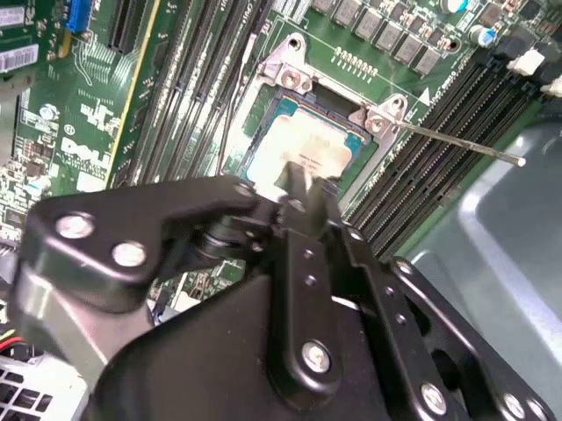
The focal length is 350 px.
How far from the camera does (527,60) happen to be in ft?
0.450

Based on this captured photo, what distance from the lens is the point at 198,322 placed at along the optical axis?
0.064 m

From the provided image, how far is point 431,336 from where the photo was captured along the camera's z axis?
100 mm

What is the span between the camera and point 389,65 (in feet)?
0.510

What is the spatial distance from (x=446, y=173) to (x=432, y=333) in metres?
0.106

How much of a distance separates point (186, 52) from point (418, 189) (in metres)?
0.135

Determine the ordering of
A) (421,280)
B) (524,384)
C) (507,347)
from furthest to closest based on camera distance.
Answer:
(507,347) > (421,280) > (524,384)

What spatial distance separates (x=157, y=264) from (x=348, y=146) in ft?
0.410

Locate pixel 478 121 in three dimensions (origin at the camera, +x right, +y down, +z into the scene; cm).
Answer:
(9.5, -4.2, 16.5)

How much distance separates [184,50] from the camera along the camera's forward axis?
15.2 cm

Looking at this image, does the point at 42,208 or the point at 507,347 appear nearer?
the point at 42,208

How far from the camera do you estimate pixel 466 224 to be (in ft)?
0.603

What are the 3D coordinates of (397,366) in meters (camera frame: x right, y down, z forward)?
(0.024, 0.032, 0.070)

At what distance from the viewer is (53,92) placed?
16.5 cm

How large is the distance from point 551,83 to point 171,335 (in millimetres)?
174

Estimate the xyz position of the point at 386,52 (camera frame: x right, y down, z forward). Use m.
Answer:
(0.047, -0.069, 0.152)

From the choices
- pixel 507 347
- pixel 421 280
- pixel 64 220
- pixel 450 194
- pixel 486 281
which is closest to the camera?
pixel 64 220

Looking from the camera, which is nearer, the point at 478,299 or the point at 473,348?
the point at 473,348

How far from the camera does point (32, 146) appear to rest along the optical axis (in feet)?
0.587

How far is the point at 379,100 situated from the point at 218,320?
135 mm

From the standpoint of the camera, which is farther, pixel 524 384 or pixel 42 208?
pixel 524 384

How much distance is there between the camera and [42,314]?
0.060m

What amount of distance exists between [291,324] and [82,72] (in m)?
0.158
